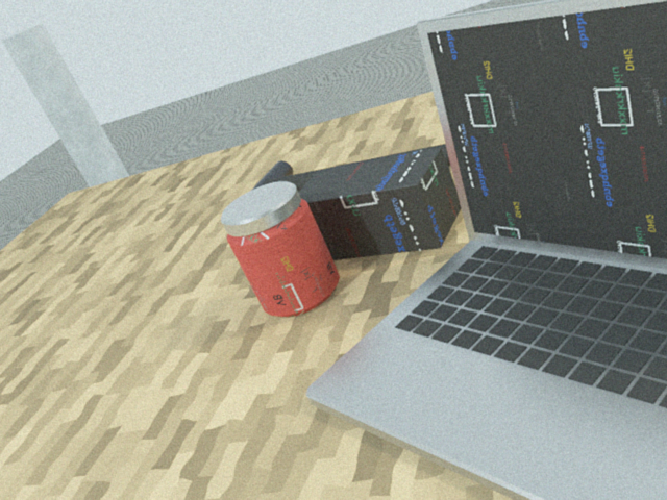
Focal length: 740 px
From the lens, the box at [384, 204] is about 64.8 cm away.
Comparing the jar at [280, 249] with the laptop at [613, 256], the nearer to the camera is the laptop.
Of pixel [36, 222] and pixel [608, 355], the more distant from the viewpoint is pixel [36, 222].
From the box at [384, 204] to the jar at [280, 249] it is 10.3 cm.
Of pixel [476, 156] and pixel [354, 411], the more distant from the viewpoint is pixel [476, 156].
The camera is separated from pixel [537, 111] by 50.4 cm.
